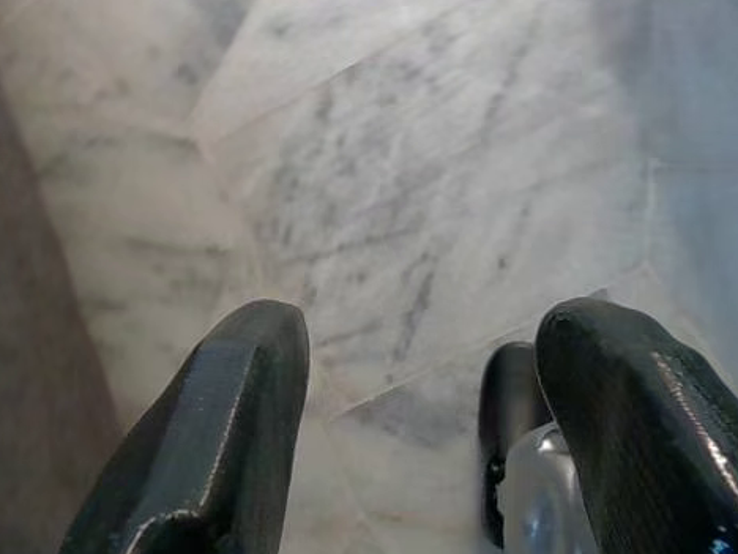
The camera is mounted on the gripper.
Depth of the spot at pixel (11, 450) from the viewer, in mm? Looks like 416 mm.
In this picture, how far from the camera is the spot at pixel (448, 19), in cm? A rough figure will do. 67 cm, roughly.
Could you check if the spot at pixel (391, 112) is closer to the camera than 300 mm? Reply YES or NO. NO.
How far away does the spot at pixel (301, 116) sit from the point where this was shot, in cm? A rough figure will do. Approximately 69 cm.
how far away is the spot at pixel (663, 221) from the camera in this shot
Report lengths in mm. Close to 619 mm.
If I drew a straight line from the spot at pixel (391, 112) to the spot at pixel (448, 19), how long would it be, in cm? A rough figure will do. I'd say 11 cm.
